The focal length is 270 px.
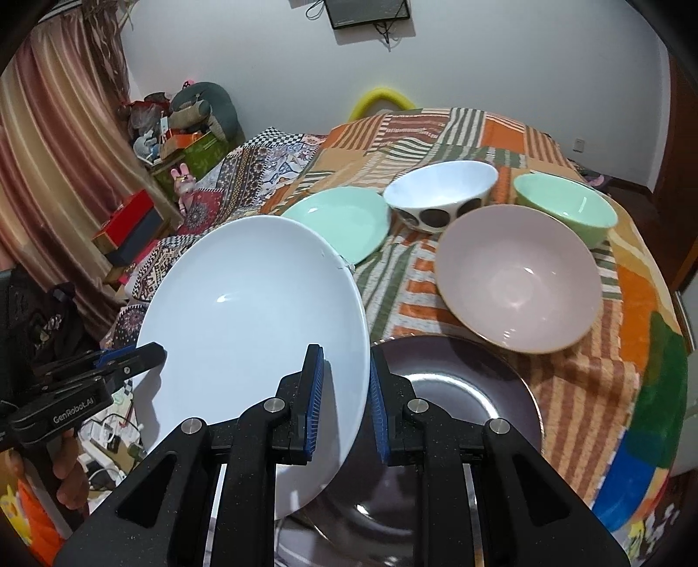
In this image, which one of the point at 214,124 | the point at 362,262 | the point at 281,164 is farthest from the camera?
the point at 214,124

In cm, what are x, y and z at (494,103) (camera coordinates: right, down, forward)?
(84.1, -102.7, 103.9)

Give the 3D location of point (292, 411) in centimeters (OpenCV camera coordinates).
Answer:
(-1.5, 3.8, 7.7)

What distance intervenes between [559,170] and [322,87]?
4.412 ft

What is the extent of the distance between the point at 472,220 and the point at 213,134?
1.67m

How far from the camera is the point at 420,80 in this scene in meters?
1.07

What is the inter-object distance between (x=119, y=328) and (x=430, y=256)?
742mm

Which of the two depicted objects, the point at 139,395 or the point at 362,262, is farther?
the point at 362,262

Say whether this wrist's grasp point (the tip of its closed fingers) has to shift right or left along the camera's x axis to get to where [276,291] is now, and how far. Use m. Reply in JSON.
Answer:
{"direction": "left", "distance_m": 0.039}

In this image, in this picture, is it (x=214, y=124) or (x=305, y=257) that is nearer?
(x=305, y=257)

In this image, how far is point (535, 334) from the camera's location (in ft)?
0.59

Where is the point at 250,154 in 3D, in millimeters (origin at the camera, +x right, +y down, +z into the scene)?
(-337, -499, 868)

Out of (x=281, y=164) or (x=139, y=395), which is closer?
(x=139, y=395)

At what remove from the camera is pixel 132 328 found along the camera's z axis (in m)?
0.53

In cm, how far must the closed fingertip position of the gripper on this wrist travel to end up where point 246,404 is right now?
6.3

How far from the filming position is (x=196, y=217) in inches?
33.67

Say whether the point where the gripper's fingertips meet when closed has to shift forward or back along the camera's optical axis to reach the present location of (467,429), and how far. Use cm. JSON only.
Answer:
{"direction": "back", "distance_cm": 6.2}

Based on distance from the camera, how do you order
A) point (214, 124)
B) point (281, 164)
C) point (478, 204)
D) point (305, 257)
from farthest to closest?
point (214, 124)
point (281, 164)
point (478, 204)
point (305, 257)

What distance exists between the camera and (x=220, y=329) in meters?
0.17

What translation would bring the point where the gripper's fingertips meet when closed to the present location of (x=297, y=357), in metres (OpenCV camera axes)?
(-0.024, -0.001, 0.007)

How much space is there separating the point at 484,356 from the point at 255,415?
0.19 meters

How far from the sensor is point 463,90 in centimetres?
104.4

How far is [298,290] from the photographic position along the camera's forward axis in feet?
0.48

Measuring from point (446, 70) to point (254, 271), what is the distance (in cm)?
152.2

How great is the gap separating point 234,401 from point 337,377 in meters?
0.07

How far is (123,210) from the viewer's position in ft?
2.45

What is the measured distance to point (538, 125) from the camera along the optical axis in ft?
3.38
